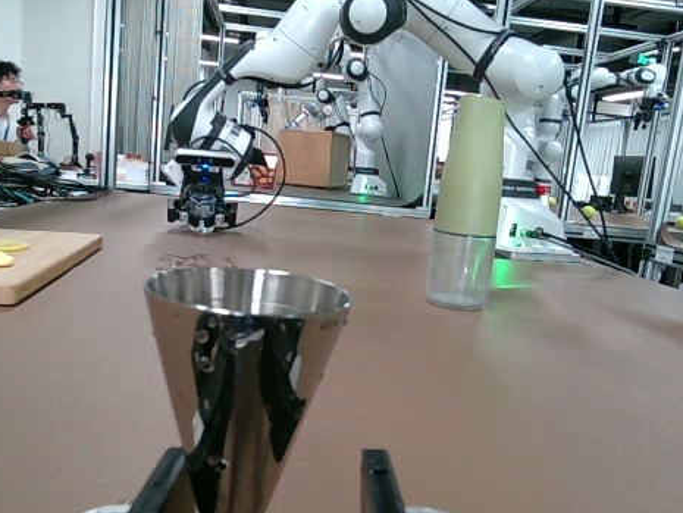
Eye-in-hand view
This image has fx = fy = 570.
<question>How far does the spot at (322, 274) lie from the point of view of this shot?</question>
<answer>~773 millimetres</answer>
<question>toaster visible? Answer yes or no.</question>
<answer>No</answer>
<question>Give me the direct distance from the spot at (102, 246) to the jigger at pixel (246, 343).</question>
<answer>~758 millimetres</answer>
